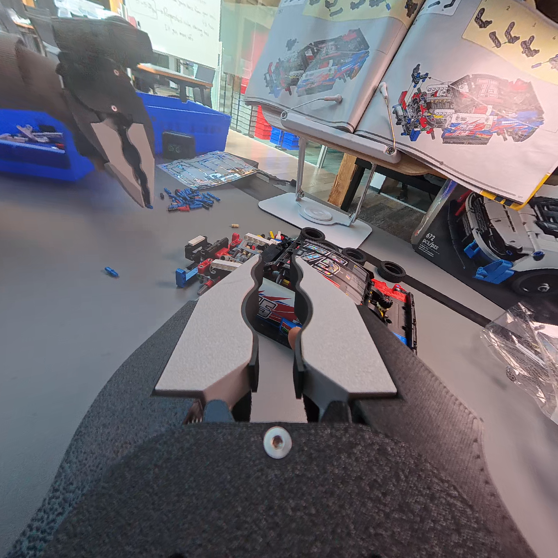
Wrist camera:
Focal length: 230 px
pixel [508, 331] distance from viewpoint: 12.0 inches
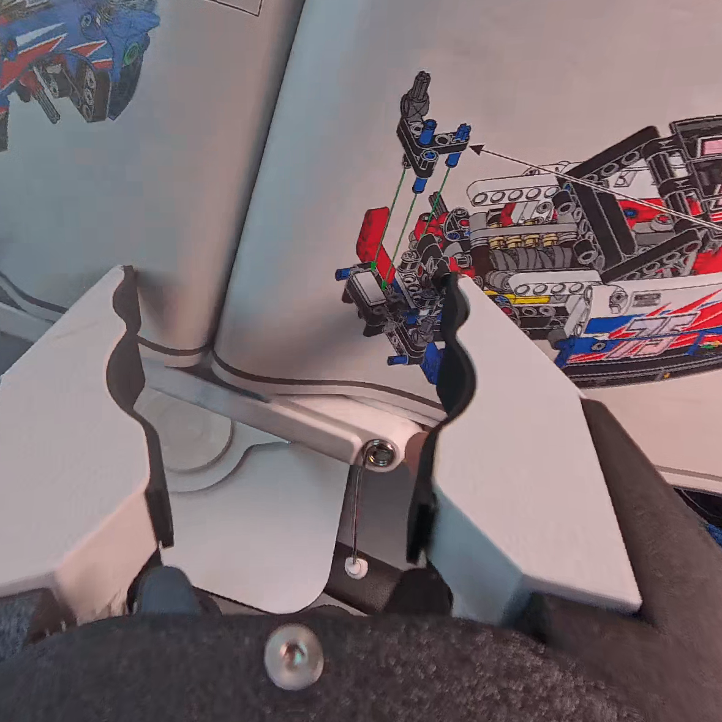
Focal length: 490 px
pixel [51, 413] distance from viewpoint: 3.1 inches
